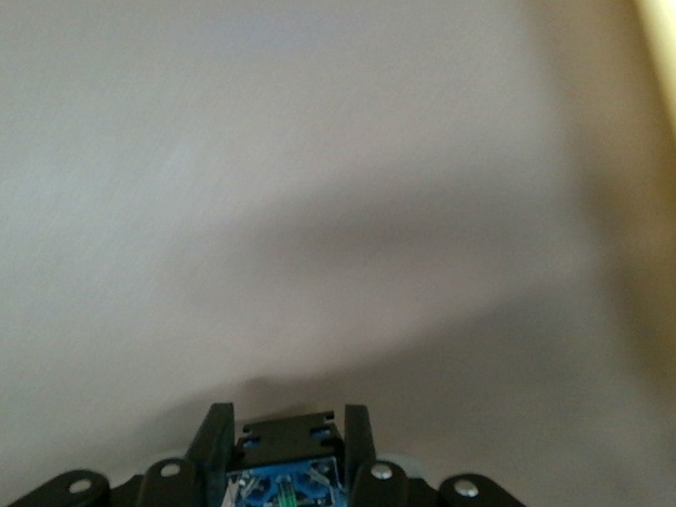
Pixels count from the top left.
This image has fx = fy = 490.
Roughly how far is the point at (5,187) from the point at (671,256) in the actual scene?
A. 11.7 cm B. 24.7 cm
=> B
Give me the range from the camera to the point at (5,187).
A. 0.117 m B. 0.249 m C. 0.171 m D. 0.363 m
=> C
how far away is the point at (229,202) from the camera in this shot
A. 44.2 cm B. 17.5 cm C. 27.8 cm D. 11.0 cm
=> B
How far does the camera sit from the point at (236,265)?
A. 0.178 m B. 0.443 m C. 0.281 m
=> A
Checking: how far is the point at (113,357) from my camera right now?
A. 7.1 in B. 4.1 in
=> A
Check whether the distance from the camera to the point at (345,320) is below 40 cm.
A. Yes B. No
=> A
